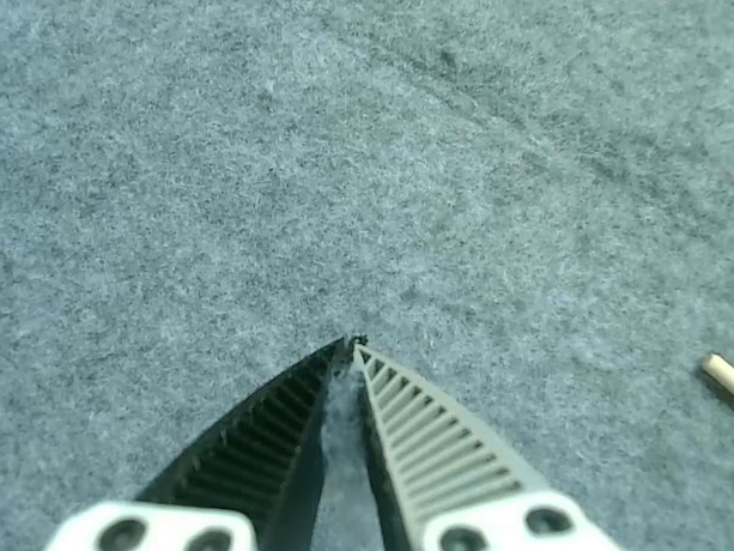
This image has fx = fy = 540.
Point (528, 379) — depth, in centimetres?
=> 16.0 cm
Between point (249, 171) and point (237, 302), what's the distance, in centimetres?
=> 4.3 cm
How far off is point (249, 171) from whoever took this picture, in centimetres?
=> 17.7 cm
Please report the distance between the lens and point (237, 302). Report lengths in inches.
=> 6.7 in
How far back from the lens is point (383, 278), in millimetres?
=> 168 mm
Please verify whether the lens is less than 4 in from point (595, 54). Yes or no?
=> no
